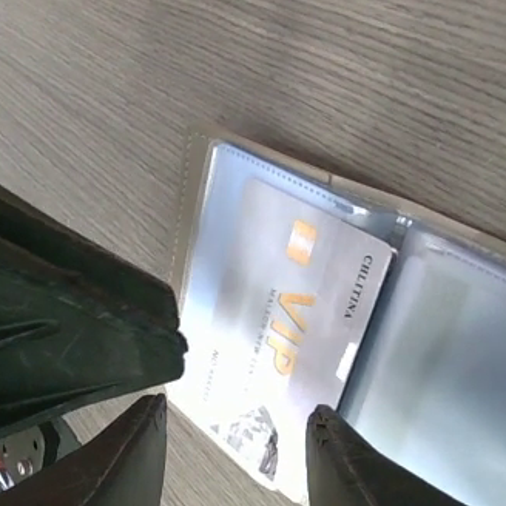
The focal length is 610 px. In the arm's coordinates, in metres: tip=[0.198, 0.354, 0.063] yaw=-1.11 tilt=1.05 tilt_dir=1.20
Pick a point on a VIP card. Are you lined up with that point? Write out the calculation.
VIP card: at (281, 320)
Going straight down, the gripper lands at: (325, 392)
Gap right in the image ~ -0.015 m
Gap up in the image ~ 0.020 m
Image right, in the arm's axes = (cos(yaw), sin(yaw)) = (cos(-1.11), sin(-1.11)) = (0.445, -0.896)
Image up, in the arm's axes = (-sin(yaw), cos(yaw)) = (0.896, 0.445)
Move = gap right * image right + gap up * image up = -0.015 * (0.445, -0.896) + 0.020 * (0.896, 0.445) = (0.011, 0.022) m
Target = tip + move = (0.198, 0.354) + (0.011, 0.022) = (0.209, 0.376) m
Distance to move = sqrt(0.011**2 + 0.022**2) = 0.025 m
Lined up (within 0.02 m)? 0.025 >= 0.02, so no
